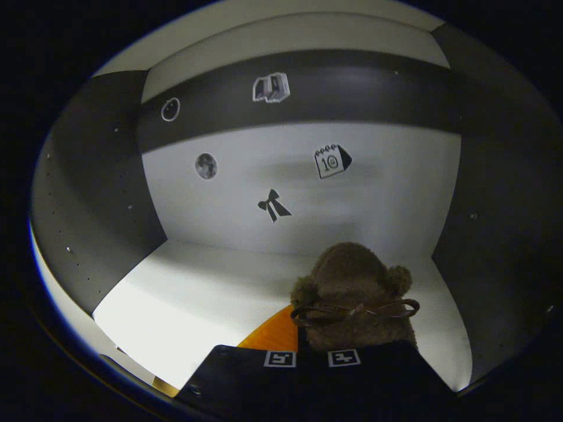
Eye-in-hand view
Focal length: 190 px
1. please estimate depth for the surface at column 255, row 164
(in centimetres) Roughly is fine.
Measured from the camera, the surface at column 255, row 164 is 23 cm away.
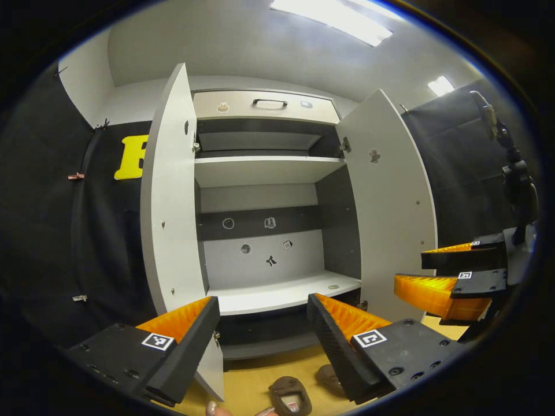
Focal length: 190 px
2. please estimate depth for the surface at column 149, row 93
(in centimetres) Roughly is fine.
Measured from the camera, the surface at column 149, row 93 is 97 cm away.
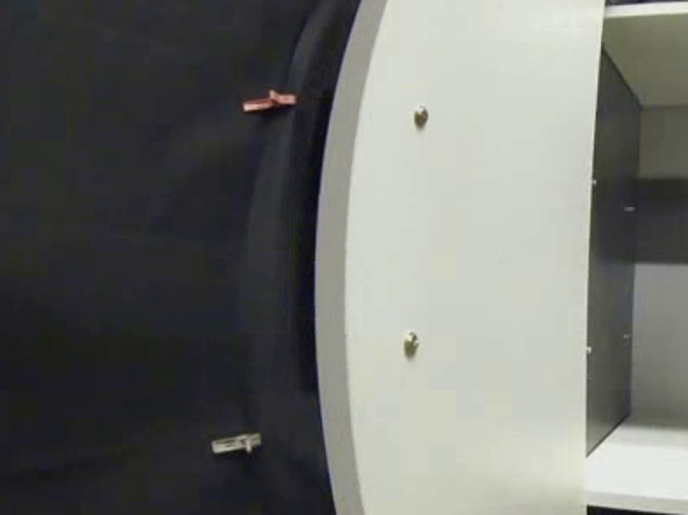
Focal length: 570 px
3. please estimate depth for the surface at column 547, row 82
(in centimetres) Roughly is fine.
Measured from the camera, the surface at column 547, row 82 is 32 cm away.
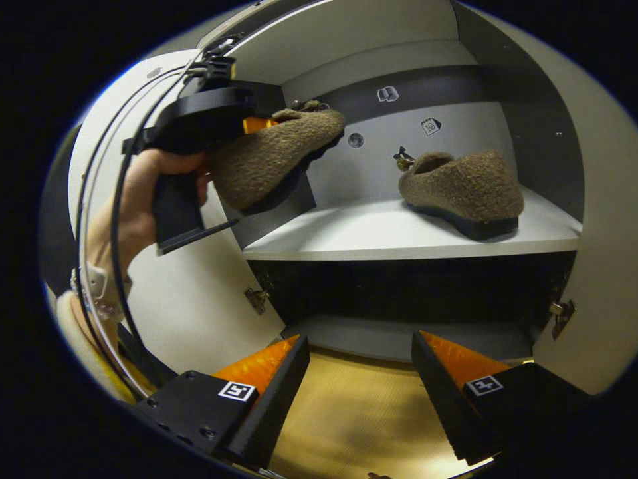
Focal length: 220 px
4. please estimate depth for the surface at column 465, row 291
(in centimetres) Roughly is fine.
Measured from the camera, the surface at column 465, row 291 is 32 cm away.
